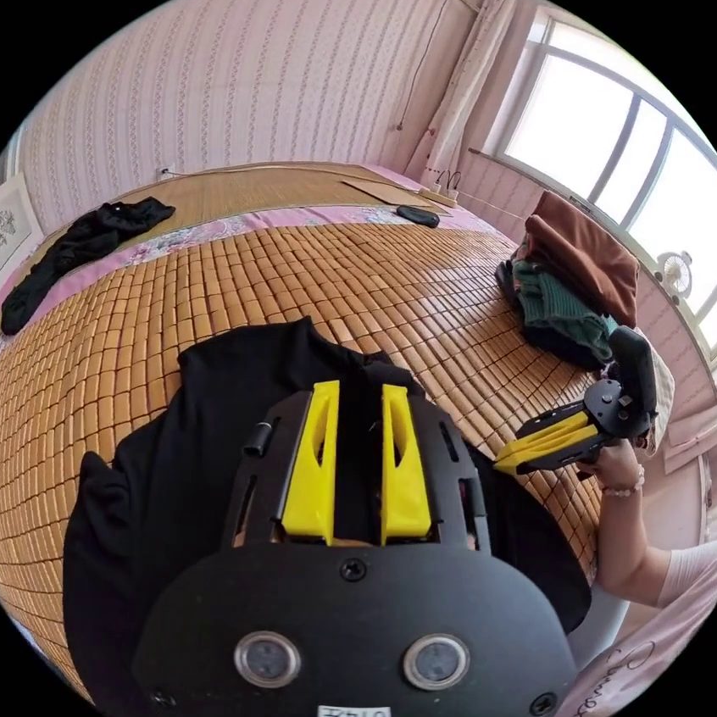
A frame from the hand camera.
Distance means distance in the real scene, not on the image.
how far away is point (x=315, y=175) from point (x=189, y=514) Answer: about 133.7 centimetres
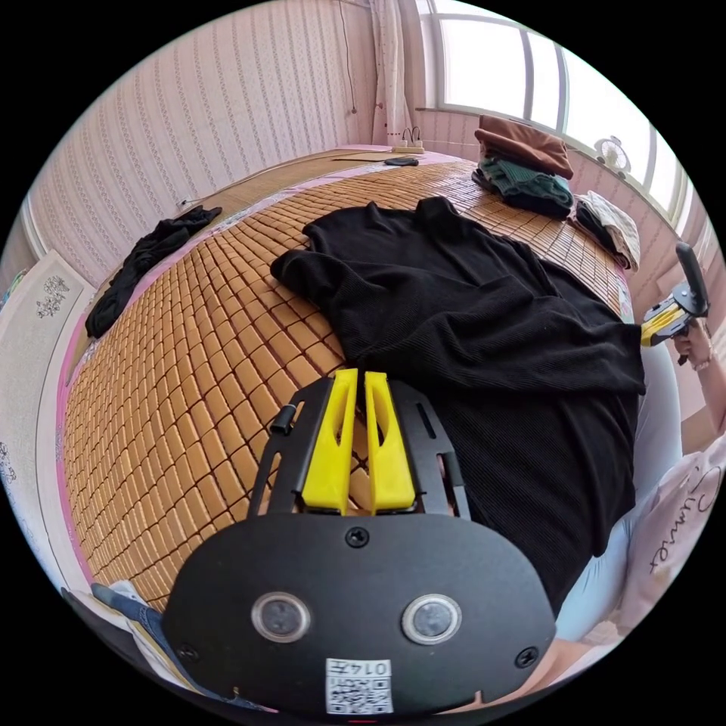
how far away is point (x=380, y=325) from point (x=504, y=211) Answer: about 58.7 centimetres
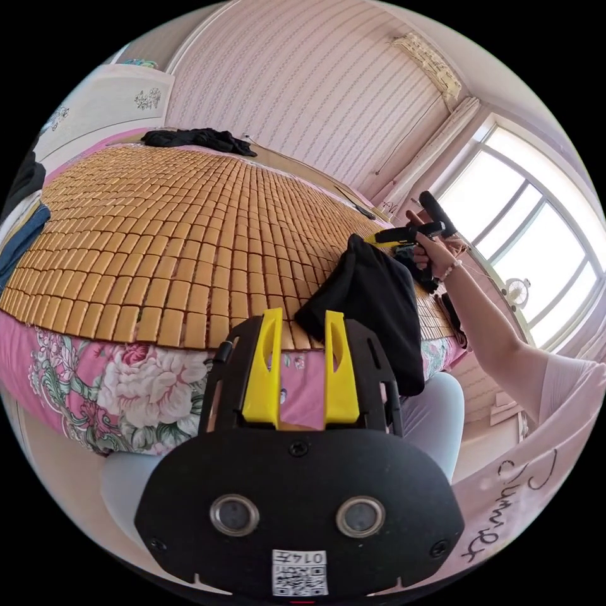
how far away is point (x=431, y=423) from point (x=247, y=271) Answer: about 53.5 centimetres
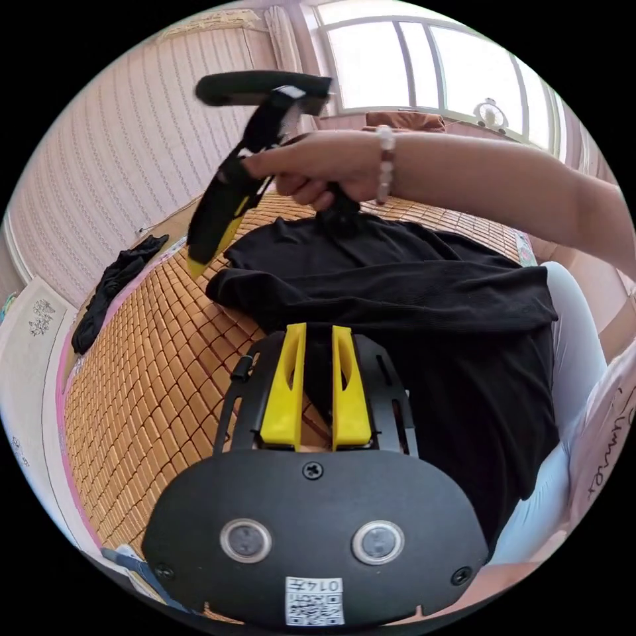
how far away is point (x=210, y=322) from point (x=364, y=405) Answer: about 29.6 centimetres
